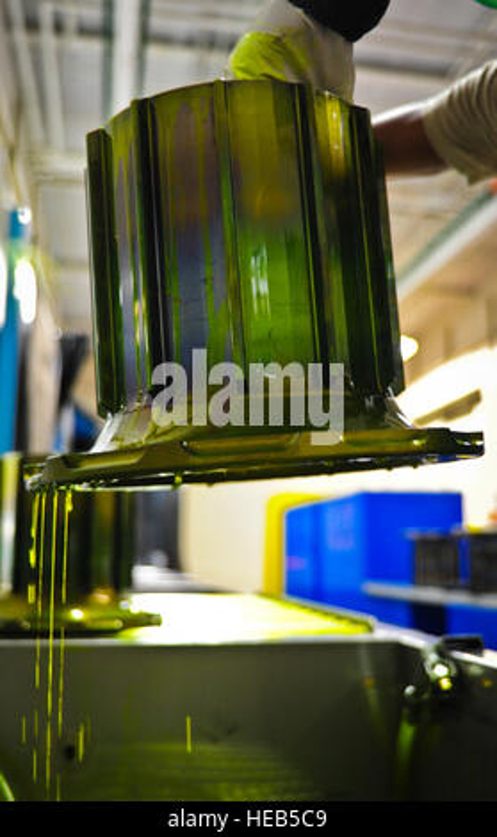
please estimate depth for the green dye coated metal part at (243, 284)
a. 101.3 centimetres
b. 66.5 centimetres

a. 101.3 centimetres

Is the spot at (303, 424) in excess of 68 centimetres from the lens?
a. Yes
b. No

a. Yes

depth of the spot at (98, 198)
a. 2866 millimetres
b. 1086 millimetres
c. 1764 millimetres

b. 1086 millimetres

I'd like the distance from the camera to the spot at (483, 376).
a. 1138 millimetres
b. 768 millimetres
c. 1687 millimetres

a. 1138 millimetres

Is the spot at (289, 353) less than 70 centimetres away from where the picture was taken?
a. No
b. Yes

a. No

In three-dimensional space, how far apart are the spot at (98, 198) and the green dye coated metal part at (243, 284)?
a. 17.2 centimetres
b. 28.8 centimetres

a. 17.2 centimetres

